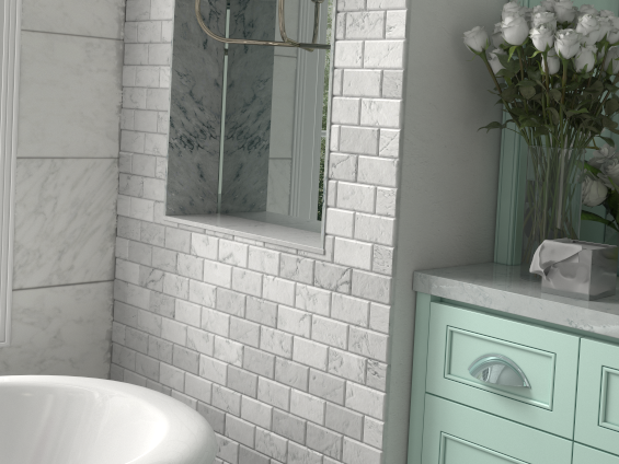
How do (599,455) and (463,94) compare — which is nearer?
(599,455)

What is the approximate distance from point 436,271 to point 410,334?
157 millimetres

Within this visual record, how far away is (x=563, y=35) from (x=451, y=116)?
39 cm

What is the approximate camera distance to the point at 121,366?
312 cm

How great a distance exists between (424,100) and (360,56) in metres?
0.18

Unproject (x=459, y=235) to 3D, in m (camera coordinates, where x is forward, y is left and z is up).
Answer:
(2.34, -0.36, -0.01)

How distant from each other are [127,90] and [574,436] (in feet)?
5.76

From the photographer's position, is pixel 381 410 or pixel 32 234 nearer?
pixel 381 410

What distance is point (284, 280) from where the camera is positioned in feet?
8.17

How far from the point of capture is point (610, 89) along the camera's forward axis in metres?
2.04

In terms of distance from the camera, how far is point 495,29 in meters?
2.21

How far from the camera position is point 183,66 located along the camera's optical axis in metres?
2.85

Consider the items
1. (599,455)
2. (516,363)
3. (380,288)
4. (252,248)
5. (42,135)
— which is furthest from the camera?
(42,135)

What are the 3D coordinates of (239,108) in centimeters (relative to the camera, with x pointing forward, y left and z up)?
(290, 21, 37)

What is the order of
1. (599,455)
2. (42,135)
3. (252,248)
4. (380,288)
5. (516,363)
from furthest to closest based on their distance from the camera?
(42,135), (252,248), (380,288), (516,363), (599,455)

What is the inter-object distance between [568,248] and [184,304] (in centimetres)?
124

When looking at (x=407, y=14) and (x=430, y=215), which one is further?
(x=430, y=215)

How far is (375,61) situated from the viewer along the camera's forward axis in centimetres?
220

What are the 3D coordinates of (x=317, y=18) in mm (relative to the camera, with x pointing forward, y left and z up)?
(2622, -20, 584)

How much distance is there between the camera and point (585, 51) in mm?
2006

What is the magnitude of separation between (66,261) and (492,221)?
1.34 m

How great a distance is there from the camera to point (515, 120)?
218 cm

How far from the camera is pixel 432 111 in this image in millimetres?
2217
